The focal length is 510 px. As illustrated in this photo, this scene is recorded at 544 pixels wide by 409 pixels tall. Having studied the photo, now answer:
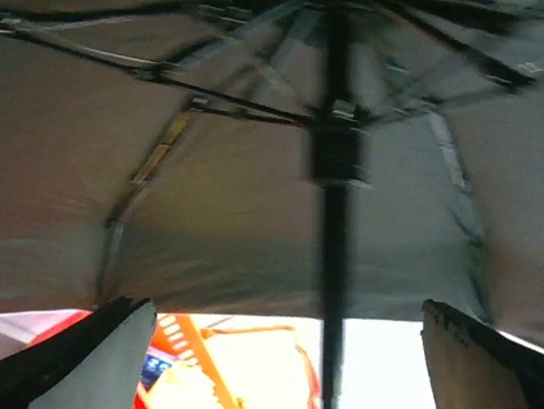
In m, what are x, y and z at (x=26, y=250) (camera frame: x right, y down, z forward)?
(-0.196, 0.038, 0.409)

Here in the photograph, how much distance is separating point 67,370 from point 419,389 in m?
0.889

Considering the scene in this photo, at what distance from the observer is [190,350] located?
2.667ft

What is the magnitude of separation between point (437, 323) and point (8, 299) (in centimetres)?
39.6

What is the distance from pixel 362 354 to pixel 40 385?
899 mm

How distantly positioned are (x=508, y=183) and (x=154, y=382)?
536 millimetres

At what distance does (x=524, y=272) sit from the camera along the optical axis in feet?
1.316

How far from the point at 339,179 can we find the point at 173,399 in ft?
1.980

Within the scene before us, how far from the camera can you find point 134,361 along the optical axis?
0.457 feet

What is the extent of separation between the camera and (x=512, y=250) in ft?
1.279

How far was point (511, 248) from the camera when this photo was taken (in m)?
0.388

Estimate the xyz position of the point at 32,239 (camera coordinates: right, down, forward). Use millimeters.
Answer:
(-188, 28, 405)

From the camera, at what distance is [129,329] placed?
13.5cm

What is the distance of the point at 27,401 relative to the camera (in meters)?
0.082

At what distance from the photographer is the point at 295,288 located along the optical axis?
45.4 centimetres

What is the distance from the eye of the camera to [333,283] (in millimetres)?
166

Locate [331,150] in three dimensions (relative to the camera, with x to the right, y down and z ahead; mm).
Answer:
(19, -17, 165)
